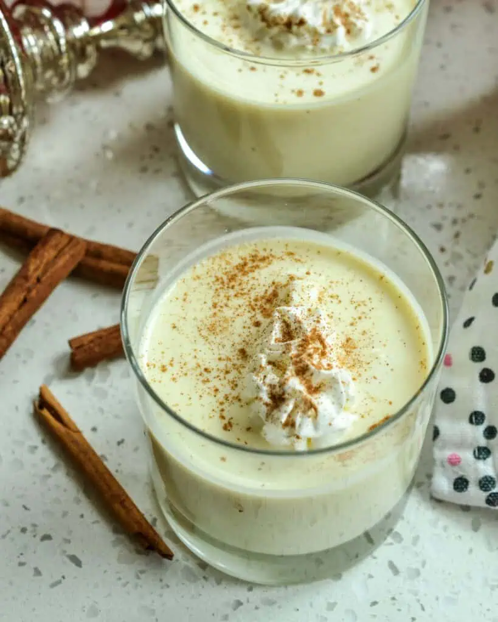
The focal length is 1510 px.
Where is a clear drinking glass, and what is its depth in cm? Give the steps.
Location: (255, 481)
Edge pixels: (280, 580), (286, 180)
Size in pixels = sqrt((286 - 280)^2 + (580 - 180)^2) = 400 px
Real size: about 11.0 cm
Distance from the camera = focal length * real size / size in pixels = 1510 * 11.0 / 400 = 41.5 cm
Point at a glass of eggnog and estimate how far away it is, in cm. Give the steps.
Location: (283, 372)
Edge pixels: (277, 584), (286, 179)
Size in pixels = sqrt((286 - 277)^2 + (584 - 179)^2) = 405 px
Real size: about 11.2 cm
Distance from the camera = focal length * real size / size in pixels = 1510 * 11.2 / 405 = 41.8 cm
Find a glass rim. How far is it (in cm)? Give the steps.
Location: (261, 184)
Edge pixels: (122, 304), (448, 321)
Size in pixels = sqrt((448 - 122)^2 + (321 - 304)^2) = 326 px
Real size: about 8.7 cm
Distance from the camera = focal length * real size / size in pixels = 1510 * 8.7 / 326 = 40.3 cm
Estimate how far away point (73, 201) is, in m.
0.532
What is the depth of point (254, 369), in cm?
41.0
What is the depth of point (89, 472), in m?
0.459
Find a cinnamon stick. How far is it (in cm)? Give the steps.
Location: (98, 473)
Edge pixels: (39, 392), (166, 558)
Size in pixels = sqrt((166 - 39)^2 + (558 - 392)^2) = 209 px
Real size: about 6.3 cm
Distance from the camera = focal length * real size / size in pixels = 1510 * 6.3 / 209 = 45.5 cm
